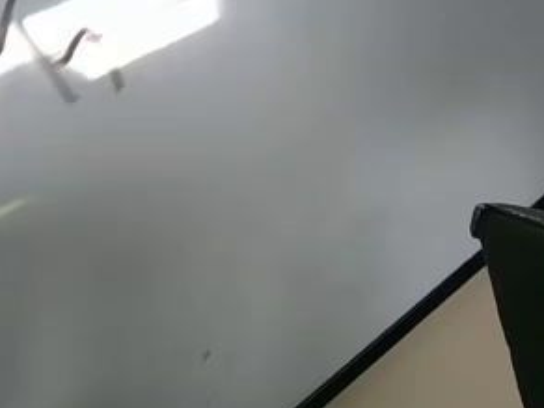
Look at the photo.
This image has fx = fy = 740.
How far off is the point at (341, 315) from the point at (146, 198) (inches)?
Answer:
2.2
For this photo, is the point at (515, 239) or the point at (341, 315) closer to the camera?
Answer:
point at (515, 239)
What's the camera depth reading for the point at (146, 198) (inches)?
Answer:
6.5
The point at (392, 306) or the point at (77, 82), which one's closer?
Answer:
point at (77, 82)
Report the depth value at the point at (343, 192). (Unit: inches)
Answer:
7.6
